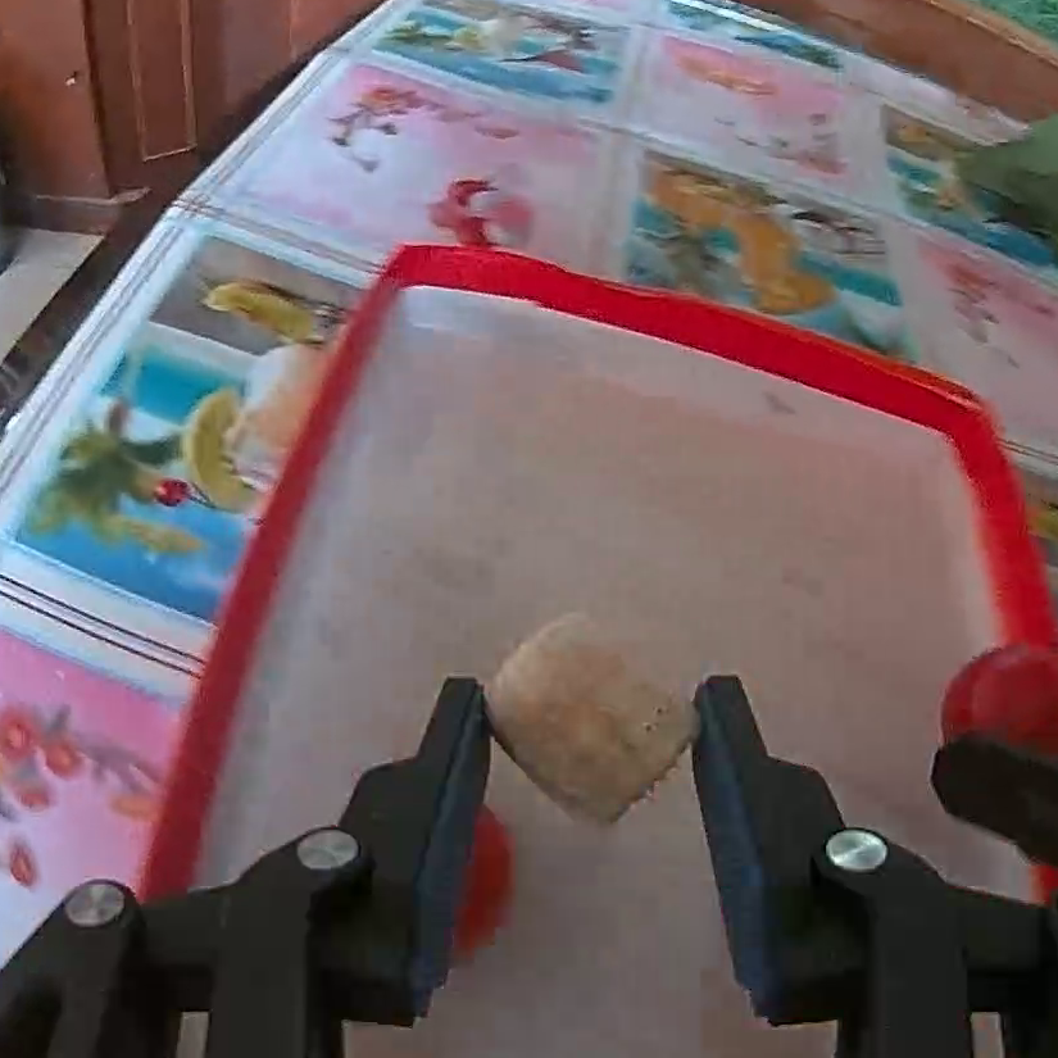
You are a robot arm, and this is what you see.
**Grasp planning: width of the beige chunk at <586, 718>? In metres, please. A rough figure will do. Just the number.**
0.03

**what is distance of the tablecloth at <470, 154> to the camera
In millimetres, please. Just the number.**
305

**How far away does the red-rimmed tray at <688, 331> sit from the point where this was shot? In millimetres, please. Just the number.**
235

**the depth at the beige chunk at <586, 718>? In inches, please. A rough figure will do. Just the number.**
4

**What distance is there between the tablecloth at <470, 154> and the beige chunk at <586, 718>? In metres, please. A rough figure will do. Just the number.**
0.27

